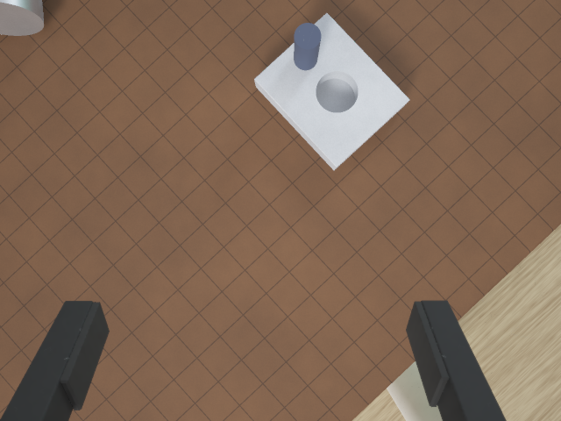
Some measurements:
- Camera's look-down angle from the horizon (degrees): 87
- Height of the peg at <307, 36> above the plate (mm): 32
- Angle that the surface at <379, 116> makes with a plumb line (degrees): 90
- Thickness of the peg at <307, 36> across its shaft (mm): 15
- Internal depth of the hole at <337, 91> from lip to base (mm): 14
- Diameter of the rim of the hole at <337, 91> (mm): 27
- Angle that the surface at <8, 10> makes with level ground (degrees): 90
